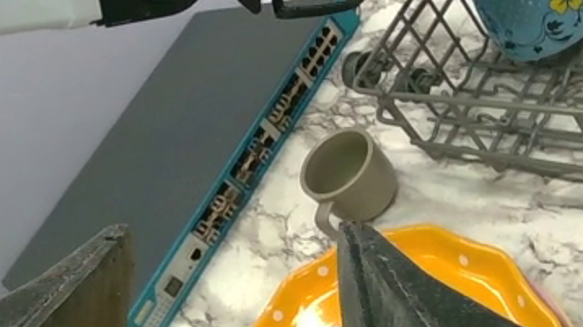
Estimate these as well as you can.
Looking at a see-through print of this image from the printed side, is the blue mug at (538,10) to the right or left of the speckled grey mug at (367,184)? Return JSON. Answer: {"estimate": "right"}
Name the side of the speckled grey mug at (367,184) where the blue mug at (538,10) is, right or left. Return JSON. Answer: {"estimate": "right"}
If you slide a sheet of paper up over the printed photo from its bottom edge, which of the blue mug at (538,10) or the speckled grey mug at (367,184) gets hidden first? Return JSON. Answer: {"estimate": "the speckled grey mug"}
